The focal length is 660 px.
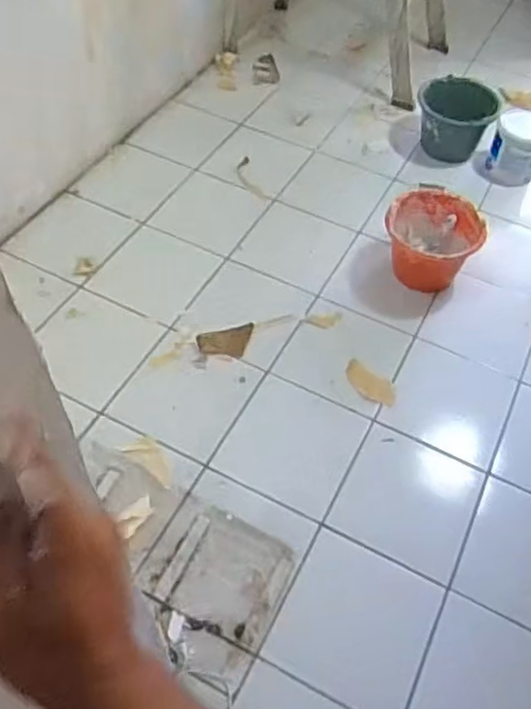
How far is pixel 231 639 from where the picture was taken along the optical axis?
1344 millimetres

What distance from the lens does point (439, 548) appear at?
58.13 inches

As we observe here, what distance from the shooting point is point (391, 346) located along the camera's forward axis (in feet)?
5.715

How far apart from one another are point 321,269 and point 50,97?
921 mm

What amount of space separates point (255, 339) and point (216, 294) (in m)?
0.193

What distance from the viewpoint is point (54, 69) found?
1864 millimetres

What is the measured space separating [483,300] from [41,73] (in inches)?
59.45

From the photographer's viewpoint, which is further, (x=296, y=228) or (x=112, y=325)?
(x=296, y=228)

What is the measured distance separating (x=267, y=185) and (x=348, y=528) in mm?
1137

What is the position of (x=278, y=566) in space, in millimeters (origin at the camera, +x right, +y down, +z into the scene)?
(29, 449, 1440)

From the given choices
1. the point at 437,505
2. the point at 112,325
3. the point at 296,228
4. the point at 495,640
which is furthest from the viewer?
the point at 296,228

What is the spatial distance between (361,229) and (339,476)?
809 millimetres

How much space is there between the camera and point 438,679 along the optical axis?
1.358 metres

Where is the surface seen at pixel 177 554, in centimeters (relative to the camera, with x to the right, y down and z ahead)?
(-18.5, 42.1, 144.9)

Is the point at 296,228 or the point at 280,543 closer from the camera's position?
the point at 280,543

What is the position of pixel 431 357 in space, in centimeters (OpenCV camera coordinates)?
(49.3, 1.0, 193.4)

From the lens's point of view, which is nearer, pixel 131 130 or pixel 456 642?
pixel 456 642

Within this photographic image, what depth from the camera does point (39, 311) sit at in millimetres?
1782

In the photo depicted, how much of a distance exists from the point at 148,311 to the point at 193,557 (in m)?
0.683

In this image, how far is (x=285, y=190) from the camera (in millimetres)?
2105

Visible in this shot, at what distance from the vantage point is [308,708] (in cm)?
125.4

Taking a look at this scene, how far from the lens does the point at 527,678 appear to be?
1.334 m

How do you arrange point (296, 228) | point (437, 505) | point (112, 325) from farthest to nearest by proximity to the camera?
1. point (296, 228)
2. point (112, 325)
3. point (437, 505)
